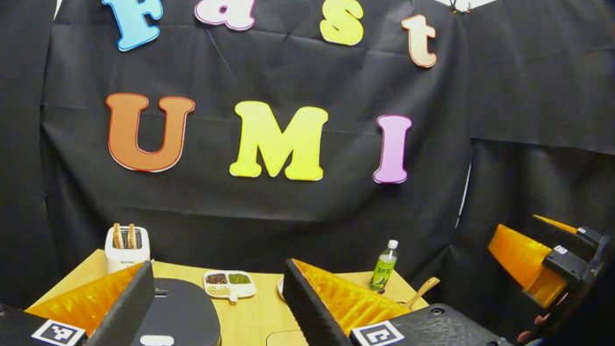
Of the spot at pixel (465,107) and the green bottle near (384,265), the more distant from the viewpoint is the spot at pixel (465,107).
Going straight from the spot at pixel (128,127) to the small divided dish near (229,282) covers 26.2 in.
A straight line from the spot at pixel (161,3) to the spot at pixel (416,161) would be 46.9 in long.
The small divided dish near (229,282) lies at roughly 29.1 in from the camera.
